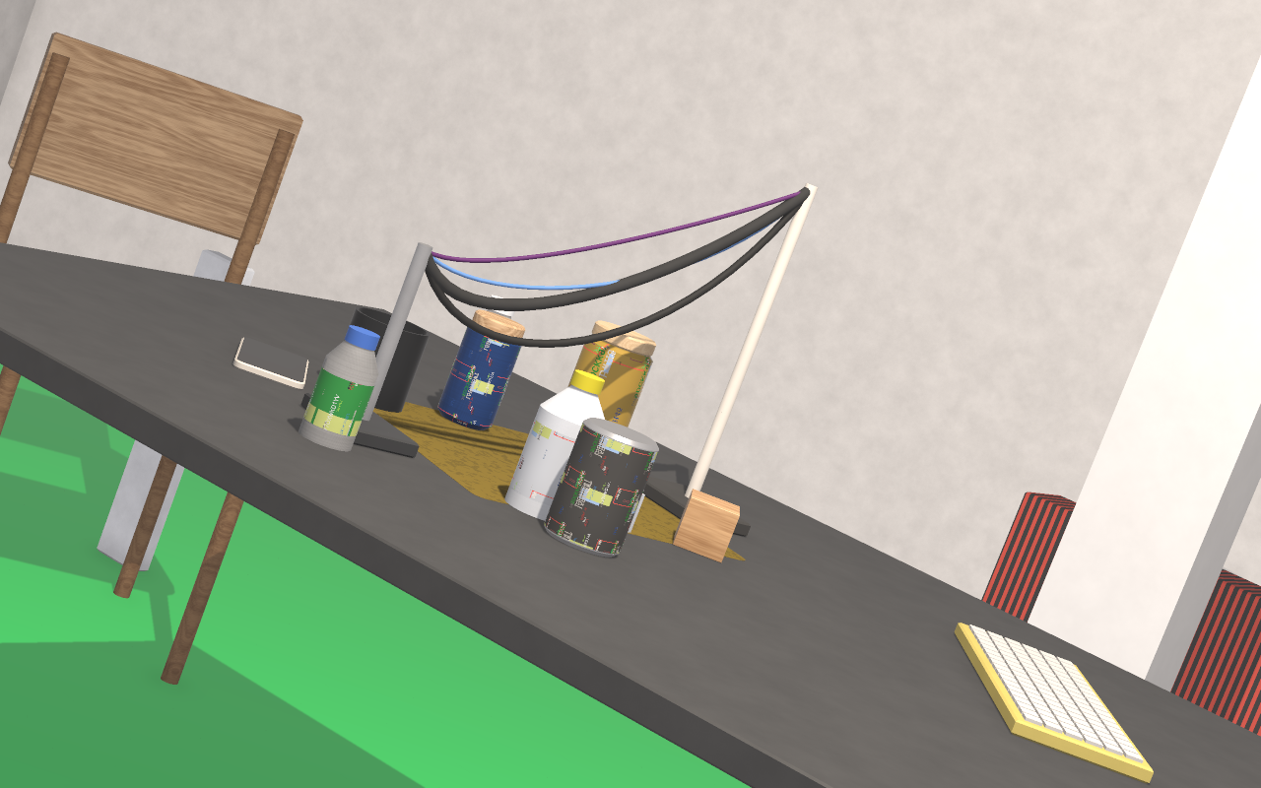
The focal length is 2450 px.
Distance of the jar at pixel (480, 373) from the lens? 2.58m
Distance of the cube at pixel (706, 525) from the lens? 2.39m
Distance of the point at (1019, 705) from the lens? 2.17m
